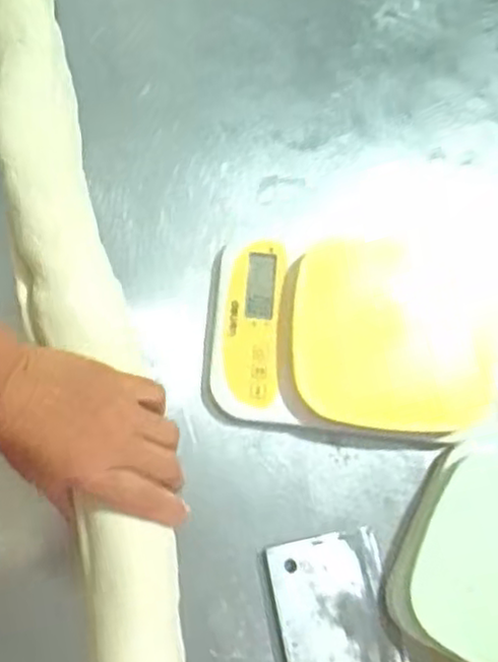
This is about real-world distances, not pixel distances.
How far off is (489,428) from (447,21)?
0.352 metres

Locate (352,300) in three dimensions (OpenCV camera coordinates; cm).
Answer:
(7.6, -2.4, 56.9)

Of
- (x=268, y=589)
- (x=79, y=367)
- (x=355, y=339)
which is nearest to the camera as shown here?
(x=79, y=367)

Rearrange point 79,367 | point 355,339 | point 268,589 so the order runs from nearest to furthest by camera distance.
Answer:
point 79,367
point 268,589
point 355,339

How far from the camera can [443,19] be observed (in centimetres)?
65.2

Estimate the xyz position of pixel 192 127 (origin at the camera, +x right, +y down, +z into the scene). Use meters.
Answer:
(-0.048, -0.167, 0.586)

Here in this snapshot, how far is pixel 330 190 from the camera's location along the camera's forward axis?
0.604 meters

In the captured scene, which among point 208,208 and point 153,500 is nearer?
point 153,500

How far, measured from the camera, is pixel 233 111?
596 millimetres

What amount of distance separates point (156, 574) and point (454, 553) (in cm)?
24.0

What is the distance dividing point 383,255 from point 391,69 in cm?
16.9

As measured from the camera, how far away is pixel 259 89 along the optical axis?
0.605m

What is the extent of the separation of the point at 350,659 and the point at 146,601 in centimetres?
14.9

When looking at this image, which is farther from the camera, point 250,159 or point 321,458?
point 250,159

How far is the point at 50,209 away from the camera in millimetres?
489

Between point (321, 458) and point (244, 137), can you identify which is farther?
point (244, 137)

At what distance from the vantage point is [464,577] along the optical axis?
56.6cm

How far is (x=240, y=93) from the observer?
601 mm

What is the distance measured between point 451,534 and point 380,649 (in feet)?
0.356

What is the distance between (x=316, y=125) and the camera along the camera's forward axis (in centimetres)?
61.1

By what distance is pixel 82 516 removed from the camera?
44.9 centimetres

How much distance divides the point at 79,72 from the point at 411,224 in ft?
0.990

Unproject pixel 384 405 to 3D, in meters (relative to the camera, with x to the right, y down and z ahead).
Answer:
(0.097, 0.056, 0.551)
